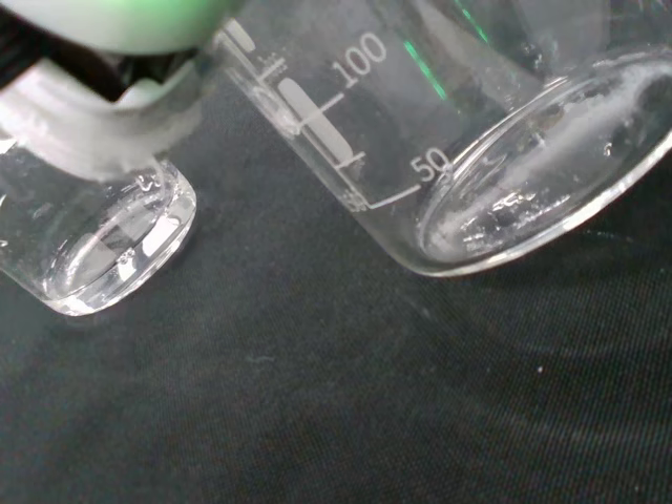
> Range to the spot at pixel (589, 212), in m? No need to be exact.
0.12
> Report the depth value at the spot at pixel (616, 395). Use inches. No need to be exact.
4
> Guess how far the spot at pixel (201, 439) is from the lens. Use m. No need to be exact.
0.14
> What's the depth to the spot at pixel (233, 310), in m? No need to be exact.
0.17
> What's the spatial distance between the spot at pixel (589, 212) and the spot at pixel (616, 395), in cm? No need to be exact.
4
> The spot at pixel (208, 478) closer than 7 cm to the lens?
No.
